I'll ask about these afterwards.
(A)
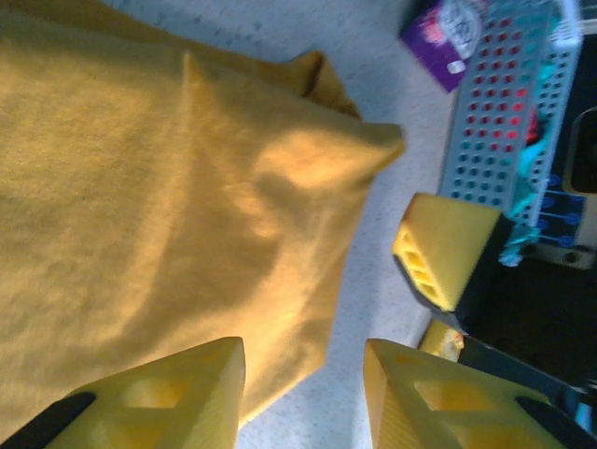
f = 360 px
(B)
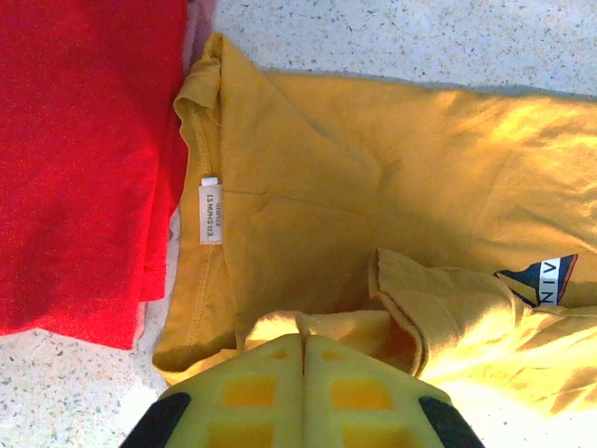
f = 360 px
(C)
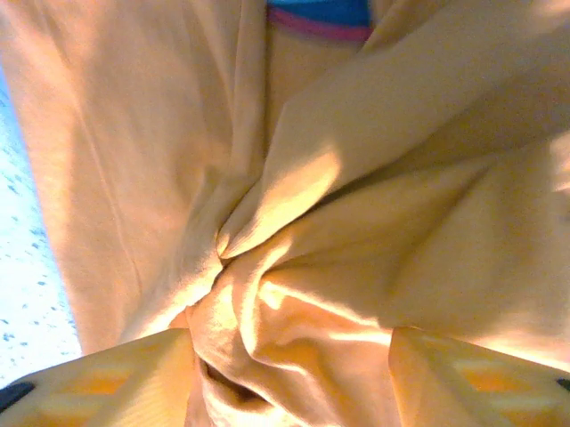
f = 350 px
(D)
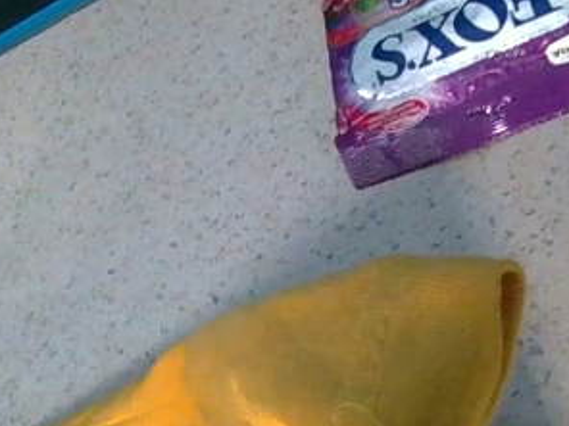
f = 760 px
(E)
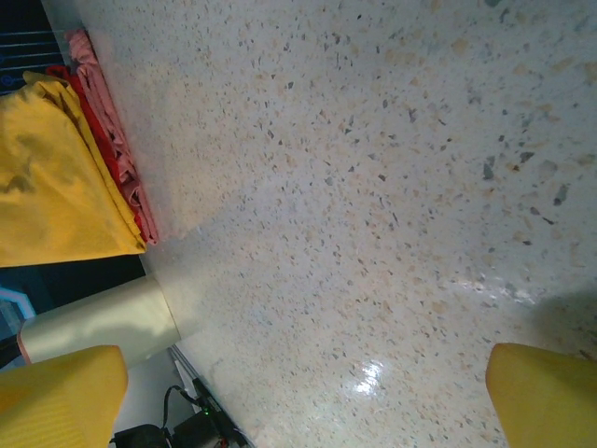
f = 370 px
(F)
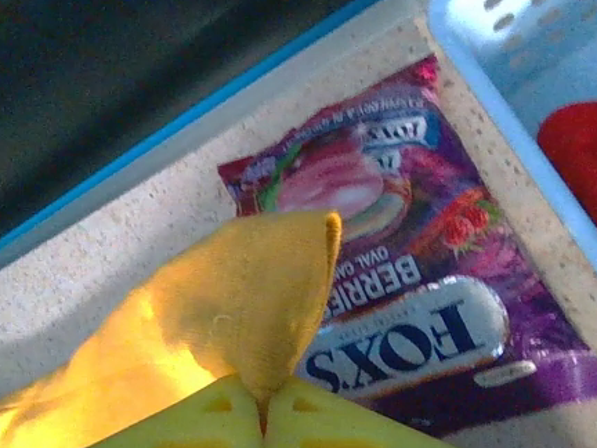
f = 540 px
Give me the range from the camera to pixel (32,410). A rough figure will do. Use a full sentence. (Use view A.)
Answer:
The photo places pixel (32,410) at a depth of 12 cm.
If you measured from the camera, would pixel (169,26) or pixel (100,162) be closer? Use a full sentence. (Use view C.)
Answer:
Of pixel (169,26) and pixel (100,162), the shallower in depth is pixel (169,26).
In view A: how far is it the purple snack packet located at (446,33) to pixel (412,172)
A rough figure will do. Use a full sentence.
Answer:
The Euclidean distance from the purple snack packet located at (446,33) to pixel (412,172) measures 13 cm.
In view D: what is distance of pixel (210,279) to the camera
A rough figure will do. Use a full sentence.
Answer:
The camera sees pixel (210,279) at a depth of 35 cm.
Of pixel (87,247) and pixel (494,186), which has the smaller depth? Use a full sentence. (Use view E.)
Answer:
Looking at pixel (87,247) and pixel (494,186), the camera sits closer to pixel (494,186).
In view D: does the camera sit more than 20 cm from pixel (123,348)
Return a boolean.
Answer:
True
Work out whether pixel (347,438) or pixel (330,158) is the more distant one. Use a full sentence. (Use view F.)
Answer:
Given pixel (347,438) and pixel (330,158), the farther one from the lens is pixel (330,158).
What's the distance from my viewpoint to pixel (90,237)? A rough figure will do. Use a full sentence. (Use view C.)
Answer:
The distance between the camera and pixel (90,237) comes out to 15 cm.
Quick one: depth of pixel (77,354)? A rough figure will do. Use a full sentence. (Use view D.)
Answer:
In camera coordinates, pixel (77,354) has a depth of 38 cm.
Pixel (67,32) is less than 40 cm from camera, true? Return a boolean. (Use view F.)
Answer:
True
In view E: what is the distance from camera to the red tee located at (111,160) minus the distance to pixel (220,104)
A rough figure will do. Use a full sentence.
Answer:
The difference in camera distance, the red tee located at (111,160) minus pixel (220,104), is 23 cm.
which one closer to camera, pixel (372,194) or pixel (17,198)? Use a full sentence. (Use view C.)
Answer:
Looking at pixel (372,194) and pixel (17,198), what sits nearer the lens is pixel (372,194).
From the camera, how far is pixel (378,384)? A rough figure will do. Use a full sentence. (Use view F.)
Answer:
Looking through the camera, pixel (378,384) is about 23 cm away.
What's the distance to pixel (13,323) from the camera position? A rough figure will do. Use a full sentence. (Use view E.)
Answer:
Looking through the camera, pixel (13,323) is about 65 cm away.
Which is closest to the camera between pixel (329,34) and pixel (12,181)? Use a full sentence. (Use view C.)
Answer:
Between pixel (329,34) and pixel (12,181), the one closer to the camera is pixel (329,34).
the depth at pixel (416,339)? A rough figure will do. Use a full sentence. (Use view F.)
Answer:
The photo places pixel (416,339) at a depth of 22 cm.
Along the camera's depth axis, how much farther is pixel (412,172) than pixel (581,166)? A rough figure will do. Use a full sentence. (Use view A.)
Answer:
The distance from the camera to pixel (412,172) exceeds that to pixel (581,166) by 21 cm.
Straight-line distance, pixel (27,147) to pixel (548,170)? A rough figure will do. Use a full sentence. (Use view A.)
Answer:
The distance of pixel (27,147) from pixel (548,170) is about 68 cm.
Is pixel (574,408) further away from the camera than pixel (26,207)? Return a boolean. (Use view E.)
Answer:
False
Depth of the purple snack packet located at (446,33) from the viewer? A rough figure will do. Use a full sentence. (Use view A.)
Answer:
The distance from the camera to the purple snack packet located at (446,33) is 32 cm.
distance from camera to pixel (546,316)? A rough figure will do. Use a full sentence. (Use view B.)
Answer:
The depth of pixel (546,316) is 27 cm.
